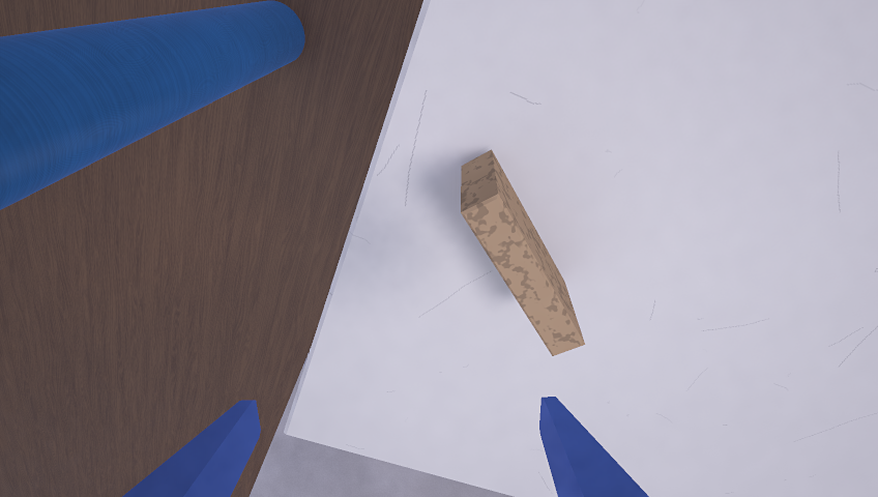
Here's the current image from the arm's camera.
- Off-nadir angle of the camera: 32 deg
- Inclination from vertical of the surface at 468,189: 0 deg
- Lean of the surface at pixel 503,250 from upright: 90 deg
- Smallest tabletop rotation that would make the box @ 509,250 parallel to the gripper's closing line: 60 deg
